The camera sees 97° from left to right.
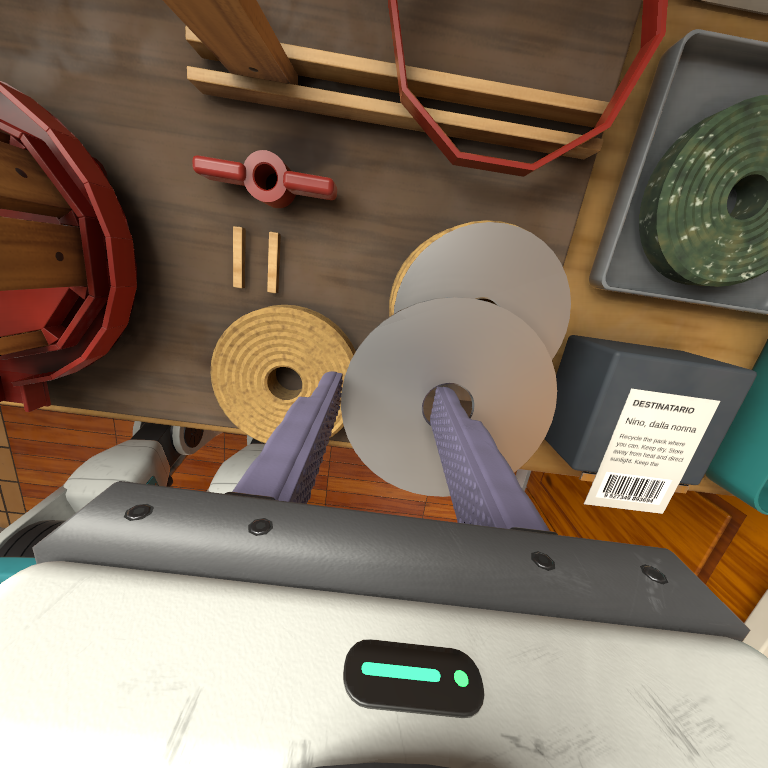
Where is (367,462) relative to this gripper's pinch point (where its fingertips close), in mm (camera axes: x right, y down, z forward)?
(-13, 43, 12)

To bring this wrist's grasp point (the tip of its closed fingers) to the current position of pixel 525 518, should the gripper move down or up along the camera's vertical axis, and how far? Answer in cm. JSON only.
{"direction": "down", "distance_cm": 3.1}

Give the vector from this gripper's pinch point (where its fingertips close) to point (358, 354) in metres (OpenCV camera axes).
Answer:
(-0.017, -0.026, -0.012)

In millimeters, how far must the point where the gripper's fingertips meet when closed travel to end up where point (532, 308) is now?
132

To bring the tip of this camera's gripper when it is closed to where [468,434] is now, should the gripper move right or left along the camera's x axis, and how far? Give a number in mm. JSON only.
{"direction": "right", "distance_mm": 34}

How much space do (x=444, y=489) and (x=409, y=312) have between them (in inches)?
4.76

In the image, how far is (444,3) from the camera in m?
0.241

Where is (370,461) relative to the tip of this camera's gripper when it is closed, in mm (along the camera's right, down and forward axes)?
(-11, 42, 12)

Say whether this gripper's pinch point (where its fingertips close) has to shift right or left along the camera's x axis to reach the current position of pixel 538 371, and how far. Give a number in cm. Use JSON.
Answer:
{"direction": "right", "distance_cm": 8.9}

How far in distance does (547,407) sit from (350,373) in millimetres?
122

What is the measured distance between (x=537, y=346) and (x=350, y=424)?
4.74 inches

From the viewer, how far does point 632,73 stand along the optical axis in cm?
22.6

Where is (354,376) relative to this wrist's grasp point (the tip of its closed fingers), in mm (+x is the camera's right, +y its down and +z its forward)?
(-20, -13, -8)

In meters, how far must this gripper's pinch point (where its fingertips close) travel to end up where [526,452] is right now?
0.097

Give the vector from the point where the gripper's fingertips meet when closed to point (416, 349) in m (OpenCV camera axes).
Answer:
(0.017, -0.028, -0.013)

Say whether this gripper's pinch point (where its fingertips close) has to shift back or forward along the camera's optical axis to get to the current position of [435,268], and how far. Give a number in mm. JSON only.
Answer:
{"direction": "forward", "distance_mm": 32}

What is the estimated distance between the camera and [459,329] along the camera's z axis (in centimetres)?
19.1

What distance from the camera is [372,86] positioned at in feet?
0.833

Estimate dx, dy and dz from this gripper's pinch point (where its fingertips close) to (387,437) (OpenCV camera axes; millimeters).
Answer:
(0, 26, 6)

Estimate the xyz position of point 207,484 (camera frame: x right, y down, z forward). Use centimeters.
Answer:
(-73.0, 41.6, 139.0)
